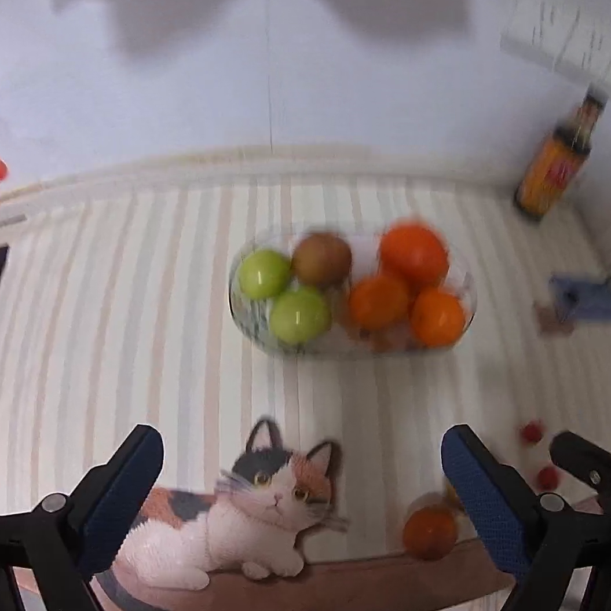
Is the 100mm opening of the gripper wide enough for the green apple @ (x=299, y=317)?

Yes.

Going by the image alone, is the large orange @ (x=437, y=314) on the right or the left of the green apple?

Right.

Toward the sauce bottle, does the large orange @ (x=437, y=314) need to move up or down in the image?

Up.

